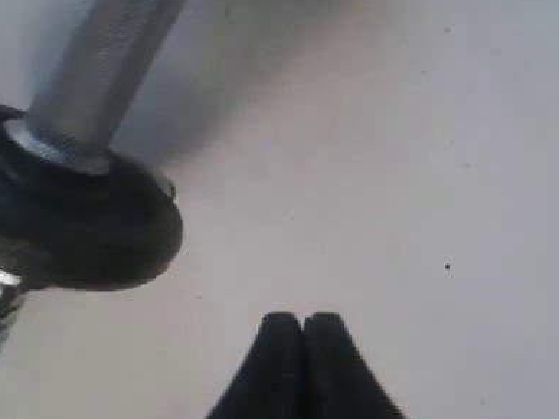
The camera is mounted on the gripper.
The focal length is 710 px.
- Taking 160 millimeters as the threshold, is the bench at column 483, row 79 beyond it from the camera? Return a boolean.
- True
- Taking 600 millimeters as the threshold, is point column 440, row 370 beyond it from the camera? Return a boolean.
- False
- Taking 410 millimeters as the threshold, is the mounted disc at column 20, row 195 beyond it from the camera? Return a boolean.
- False
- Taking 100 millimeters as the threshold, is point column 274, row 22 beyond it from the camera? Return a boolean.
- True
